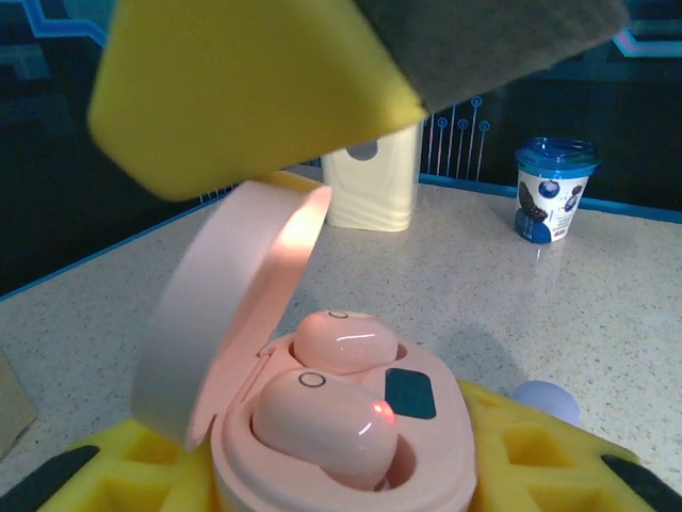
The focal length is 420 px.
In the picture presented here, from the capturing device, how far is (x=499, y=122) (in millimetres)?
681

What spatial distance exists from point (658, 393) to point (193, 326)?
37.0 centimetres

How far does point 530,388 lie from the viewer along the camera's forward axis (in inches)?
10.98

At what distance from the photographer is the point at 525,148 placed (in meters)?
0.497

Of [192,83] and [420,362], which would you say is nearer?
[192,83]

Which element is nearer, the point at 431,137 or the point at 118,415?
the point at 118,415

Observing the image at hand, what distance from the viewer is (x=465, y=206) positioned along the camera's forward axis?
2.047 feet

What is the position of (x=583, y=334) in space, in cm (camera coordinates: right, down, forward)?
(21.4, 7.0, 36.4)

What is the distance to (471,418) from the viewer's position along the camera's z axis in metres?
0.068

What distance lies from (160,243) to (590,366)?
50.3 cm

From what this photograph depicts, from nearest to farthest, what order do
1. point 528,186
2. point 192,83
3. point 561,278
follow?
point 192,83 → point 561,278 → point 528,186

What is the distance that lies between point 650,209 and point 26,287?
84.9 cm

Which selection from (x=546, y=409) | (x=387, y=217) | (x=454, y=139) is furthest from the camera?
(x=454, y=139)

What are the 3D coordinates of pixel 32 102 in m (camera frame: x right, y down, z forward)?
(-0.346, -0.171, 0.461)

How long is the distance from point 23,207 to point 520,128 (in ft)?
2.305

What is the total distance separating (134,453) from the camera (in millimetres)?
61

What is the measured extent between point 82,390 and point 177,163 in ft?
1.142

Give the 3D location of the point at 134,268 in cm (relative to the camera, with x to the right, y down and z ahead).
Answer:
(-24.7, 1.5, 49.4)

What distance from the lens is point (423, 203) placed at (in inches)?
25.29

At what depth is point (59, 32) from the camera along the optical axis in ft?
1.535

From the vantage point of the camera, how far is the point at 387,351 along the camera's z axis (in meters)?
0.082

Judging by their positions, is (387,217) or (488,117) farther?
(488,117)
